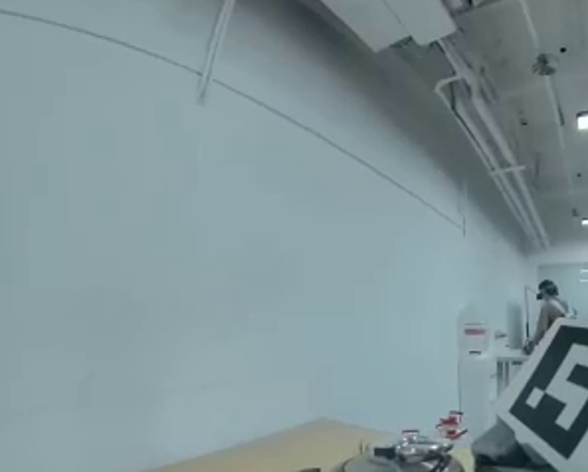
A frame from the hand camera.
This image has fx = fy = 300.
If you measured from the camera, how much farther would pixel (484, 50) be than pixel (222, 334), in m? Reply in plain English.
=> Measured from the camera, pixel (484, 50) sits behind pixel (222, 334) by 1.40 m.
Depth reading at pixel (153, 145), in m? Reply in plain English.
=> The camera sees pixel (153, 145) at a depth of 1.15 m.
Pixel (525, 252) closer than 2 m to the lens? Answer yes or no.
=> no
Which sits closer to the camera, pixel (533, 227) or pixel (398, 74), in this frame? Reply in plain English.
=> In this photo, of pixel (533, 227) and pixel (398, 74), the one closer to the camera is pixel (398, 74).
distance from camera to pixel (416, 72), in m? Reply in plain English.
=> Along the camera's viewing axis, pixel (416, 72) is 2.59 m out.
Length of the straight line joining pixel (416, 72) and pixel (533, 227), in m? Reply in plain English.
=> Between pixel (416, 72) and pixel (533, 227), the distance is 3.40 m.
